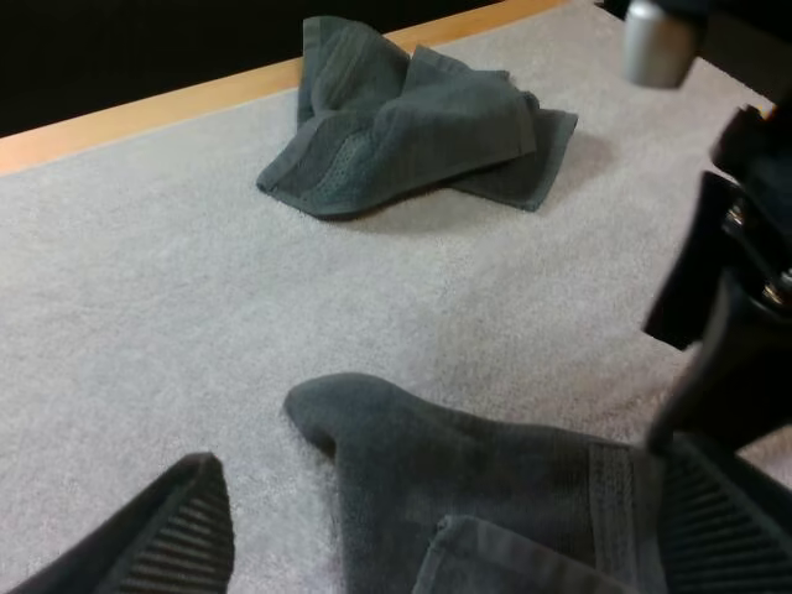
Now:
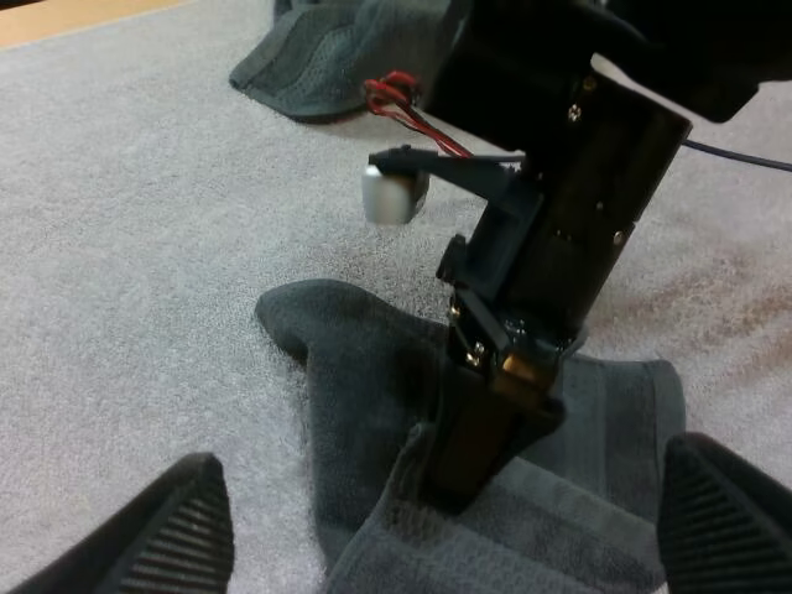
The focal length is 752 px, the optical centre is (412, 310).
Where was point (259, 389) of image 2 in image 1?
[289, 483]
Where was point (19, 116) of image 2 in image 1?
[58, 226]
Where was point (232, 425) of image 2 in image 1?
[262, 521]
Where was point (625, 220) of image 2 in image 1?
moved
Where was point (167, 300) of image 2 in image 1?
[199, 397]
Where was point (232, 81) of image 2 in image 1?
[259, 184]
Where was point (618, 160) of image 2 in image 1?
moved
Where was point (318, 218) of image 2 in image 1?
[343, 312]
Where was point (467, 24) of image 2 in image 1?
moved
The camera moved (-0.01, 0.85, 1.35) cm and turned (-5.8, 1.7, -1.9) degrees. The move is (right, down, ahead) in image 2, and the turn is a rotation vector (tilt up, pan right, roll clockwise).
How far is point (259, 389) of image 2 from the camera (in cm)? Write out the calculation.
Match in image 1: (289, 483)
Lens distortion: small
Without the rotation = (289, 483) rotated by (5.8, -1.7, 1.9) degrees = (264, 401)
Parallax in y = 401 - 389 = 12 px
Pixels from centre = 401 - 310 = 91 px
Depth = (focal length × move down - pixels from centre × move ahead) / parallax = (752 × 0.85 - 91 × 1.35) / 12 = (639.2 - 122.85) / 12 = 516.35 / 12 = 43.0 cm
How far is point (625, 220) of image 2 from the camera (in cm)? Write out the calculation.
Match in image 1: it moved, so can't triangulate
Depth by eye ≈ 28.1 cm
